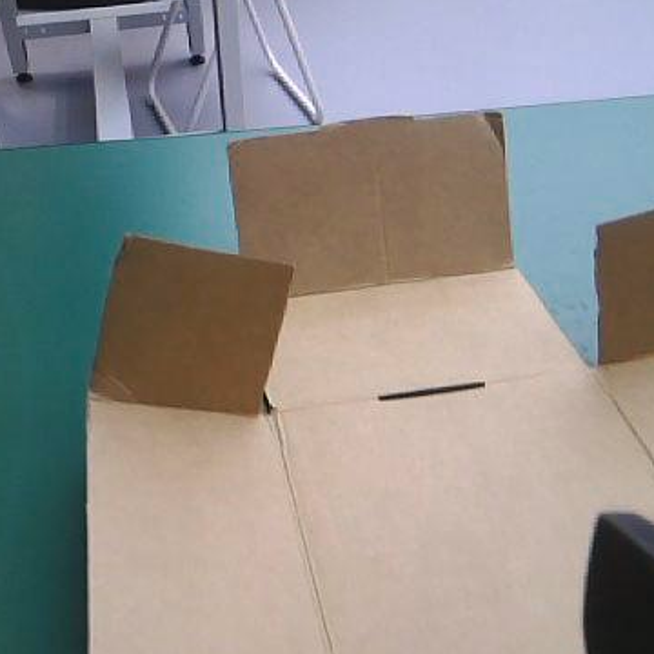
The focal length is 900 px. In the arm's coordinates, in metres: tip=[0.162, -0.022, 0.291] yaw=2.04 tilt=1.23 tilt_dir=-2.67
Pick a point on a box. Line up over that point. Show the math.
Box: pixel (351, 476)
Spot straight below the gripper: below the image
Offset right in the image ~ 0.043 m
Offset up in the image ~ 0.226 m
Image right, in the arm's axes = (cos(yaw), sin(yaw)) = (cos(2.04), sin(2.04)) = (-0.452, 0.892)
Image up, in the arm's axes = (-sin(yaw), cos(yaw)) = (-0.892, -0.452)
Move = offset right * image right + offset up * image up = 0.043 * (-0.452, 0.892) + 0.226 * (-0.892, -0.452) = (-0.221, -0.064) m
Target = tip + move = (0.162, -0.022) + (-0.221, -0.064) = (-0.059, -0.086) m
Length of the move = sqrt((-0.221)**2 + (-0.064)**2) = 0.230 m
Lined up already (within 0.02 m)? 0.230 >= 0.02, so no
